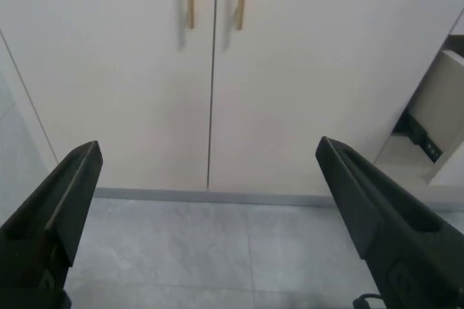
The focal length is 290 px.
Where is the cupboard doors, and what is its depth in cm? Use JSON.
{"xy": [208, 78], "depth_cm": 60.4}
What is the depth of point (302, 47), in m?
0.546
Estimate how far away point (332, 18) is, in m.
0.506
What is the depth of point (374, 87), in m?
0.593
